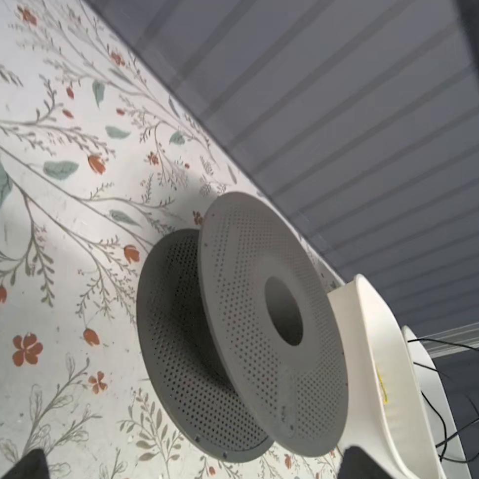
Along where the gripper points, the separation between its tips and the grey perforated spool @ (x=205, y=407) is 13 cm.
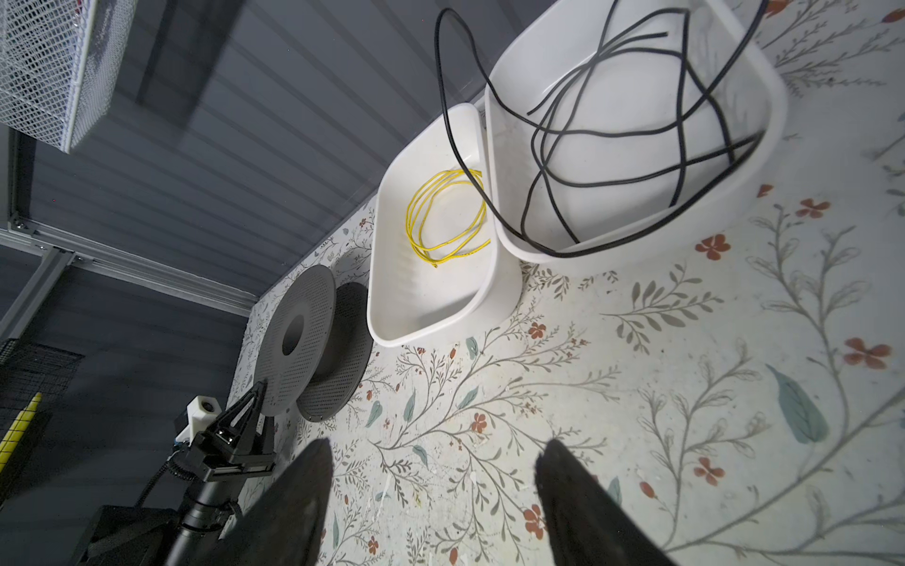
Along where the gripper points, the separation between its tips and the grey perforated disc @ (x=300, y=356) is 26 cm.
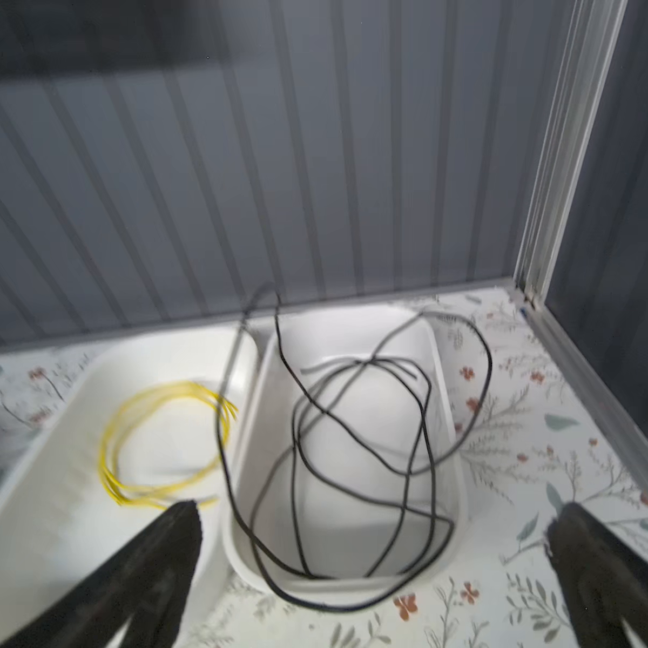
Along where the gripper points, the separation between its tips and the white tray @ (x=52, y=530) is 12 cm.
